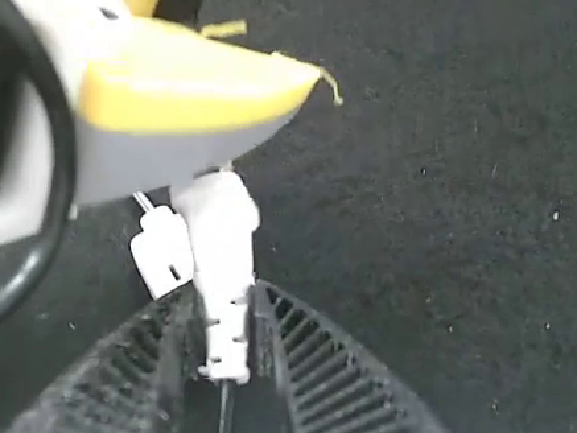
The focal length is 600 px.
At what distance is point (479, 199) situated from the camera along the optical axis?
23.8 centimetres

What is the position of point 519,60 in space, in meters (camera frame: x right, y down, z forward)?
(0.099, -0.067, 0.262)

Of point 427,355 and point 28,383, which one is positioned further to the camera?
point 427,355

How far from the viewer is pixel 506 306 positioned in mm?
225

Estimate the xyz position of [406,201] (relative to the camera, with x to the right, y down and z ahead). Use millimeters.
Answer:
(45, -6, 234)

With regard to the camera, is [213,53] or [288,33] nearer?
[213,53]

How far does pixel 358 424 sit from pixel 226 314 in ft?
0.142

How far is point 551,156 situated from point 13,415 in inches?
8.74

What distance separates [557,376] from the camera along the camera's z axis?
219 mm

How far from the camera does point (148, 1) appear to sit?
0.142 metres

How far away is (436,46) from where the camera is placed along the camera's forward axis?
0.850ft

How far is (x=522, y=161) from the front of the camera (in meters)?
0.246

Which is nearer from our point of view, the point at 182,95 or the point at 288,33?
the point at 182,95

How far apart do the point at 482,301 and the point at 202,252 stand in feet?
0.451

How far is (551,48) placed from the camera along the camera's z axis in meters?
0.266

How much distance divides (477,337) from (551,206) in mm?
63

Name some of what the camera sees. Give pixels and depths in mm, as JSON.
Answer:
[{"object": "white plug", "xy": [225, 231], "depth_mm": 122}]

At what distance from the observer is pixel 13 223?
10.3 cm
